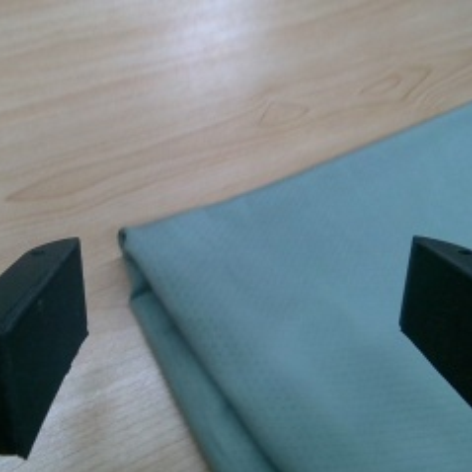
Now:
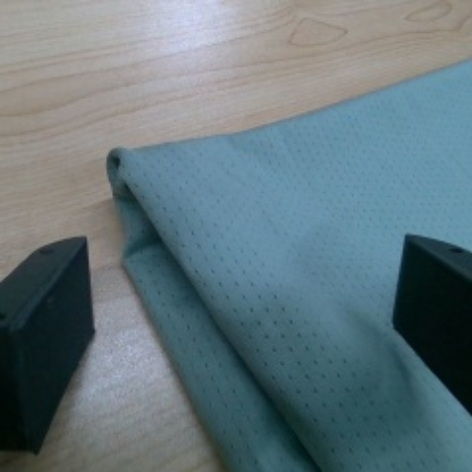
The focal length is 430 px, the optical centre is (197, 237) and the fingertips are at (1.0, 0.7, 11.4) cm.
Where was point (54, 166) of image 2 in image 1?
[82, 234]
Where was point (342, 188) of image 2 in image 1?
[293, 243]
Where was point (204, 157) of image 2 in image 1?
[185, 228]
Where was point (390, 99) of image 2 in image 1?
[337, 167]
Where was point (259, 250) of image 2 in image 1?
[221, 297]
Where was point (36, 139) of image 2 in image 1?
[70, 214]
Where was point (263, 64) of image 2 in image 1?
[237, 143]
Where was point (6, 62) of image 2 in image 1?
[48, 156]
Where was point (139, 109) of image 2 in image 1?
[143, 187]
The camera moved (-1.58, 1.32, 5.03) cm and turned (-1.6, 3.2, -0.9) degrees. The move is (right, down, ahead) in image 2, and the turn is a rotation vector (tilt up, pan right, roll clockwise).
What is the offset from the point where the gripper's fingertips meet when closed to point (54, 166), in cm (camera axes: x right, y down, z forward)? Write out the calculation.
Same point in image 1: (82, 234)
Lens distortion: small
With the camera's turn undone = (82, 234) rotated by (1.6, -3.2, 0.9) degrees = (56, 220)
Parallax in y = 220 - 166 = 54 px
Pixels from centre = 220 - 237 = -17 px
Depth = (focal length · move down - pixels from centre · move ahead) / parallax = (430 · 1.32 - (-17) · 5.03) / 54 = (567.6 - (-85.51)) / 54 = 653.11 / 54 = 12.1 cm
Right of the camera = (x - centre x) · depth / focal length = (54 - 197) · 12.1 / 430 = -4.0 cm
Down from the camera = (y - centre y) · depth / focal length = (166 - 237) · 12.1 / 430 = -2.0 cm
Offset = (right, down, depth) - fingertips = (-4.0, -2.0, 12.1) - (1.0, 0.7, 11.4) = (-5.0, -2.7, 0.7) cm
Would closing now pinch that exact spot? no
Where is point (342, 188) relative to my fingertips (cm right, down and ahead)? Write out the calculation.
Same point in image 1: (293, 243)
Lens distortion: small
With the camera's turn undone = (293, 243) rotated by (1.6, -3.2, 0.9) degrees = (268, 232)
Parallax in x = 268 - 342 = -74 px
Pixels from centre = 268 - 197 = 71 px
Depth = (focal length · move right - pixels from centre · move ahead) / parallax = (430 · (-1.58) - 71 · 5.03) / (-74) = (-679.4 - 357.13) / (-74) = -1036.53 / (-74) = 14.0 cm
Right of the camera = (x - centre x) · depth / focal length = (342 - 197) · 14.0 / 430 = 4.7 cm
Down from the camera = (y - centre y) · depth / focal length = (188 - 237) · 14.0 / 430 = -1.6 cm
Offset = (right, down, depth) - fingertips = (4.7, -1.6, 14.0) - (1.0, 0.7, 11.4) = (3.7, -2.3, 2.6) cm
Would closing now pinch that exact spot? no
